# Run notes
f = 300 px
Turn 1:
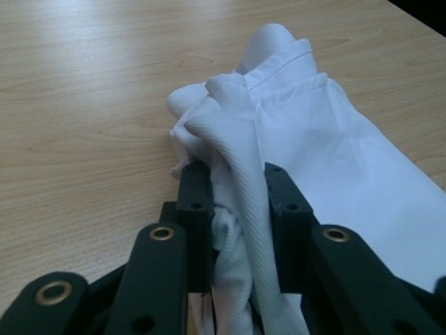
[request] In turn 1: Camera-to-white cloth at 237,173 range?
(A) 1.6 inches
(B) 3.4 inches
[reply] B
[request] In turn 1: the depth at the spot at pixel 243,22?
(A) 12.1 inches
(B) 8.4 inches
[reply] A
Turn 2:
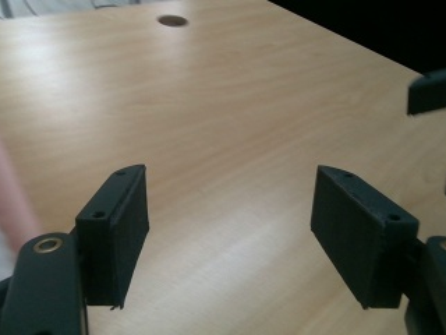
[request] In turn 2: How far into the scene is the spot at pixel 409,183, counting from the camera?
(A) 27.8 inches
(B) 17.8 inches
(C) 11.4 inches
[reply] C
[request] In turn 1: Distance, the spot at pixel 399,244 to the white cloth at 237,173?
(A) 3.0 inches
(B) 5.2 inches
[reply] B
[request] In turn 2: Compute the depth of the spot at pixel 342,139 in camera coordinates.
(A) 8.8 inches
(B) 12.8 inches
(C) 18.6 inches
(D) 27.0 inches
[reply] B
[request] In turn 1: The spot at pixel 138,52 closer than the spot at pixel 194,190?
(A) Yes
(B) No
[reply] B
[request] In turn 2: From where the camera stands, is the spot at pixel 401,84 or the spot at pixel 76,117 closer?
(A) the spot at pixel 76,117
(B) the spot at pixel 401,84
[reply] A
